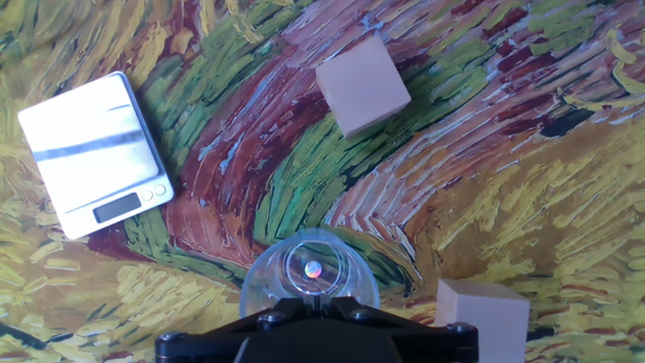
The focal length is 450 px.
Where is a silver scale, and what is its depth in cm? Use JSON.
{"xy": [97, 157], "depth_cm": 40.9}
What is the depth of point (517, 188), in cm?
42.1
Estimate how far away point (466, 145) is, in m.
0.421
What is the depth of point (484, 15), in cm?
42.2
